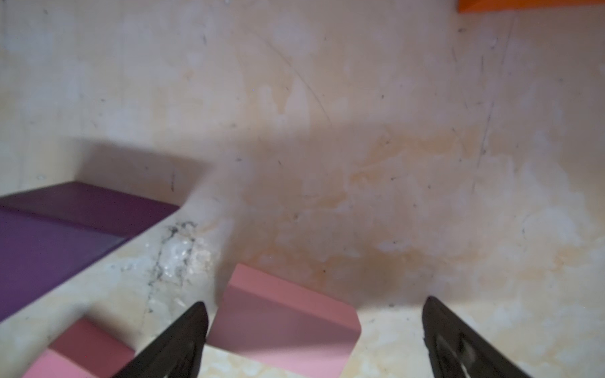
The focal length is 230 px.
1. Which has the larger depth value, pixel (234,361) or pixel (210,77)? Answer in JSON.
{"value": "pixel (234,361)"}
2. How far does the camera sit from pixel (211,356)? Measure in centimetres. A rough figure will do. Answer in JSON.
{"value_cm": 11}
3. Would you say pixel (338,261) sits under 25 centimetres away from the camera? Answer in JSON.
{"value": true}
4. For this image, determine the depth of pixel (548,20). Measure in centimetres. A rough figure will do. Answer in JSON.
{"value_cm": 9}
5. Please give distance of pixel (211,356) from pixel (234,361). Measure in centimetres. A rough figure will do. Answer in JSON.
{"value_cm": 1}
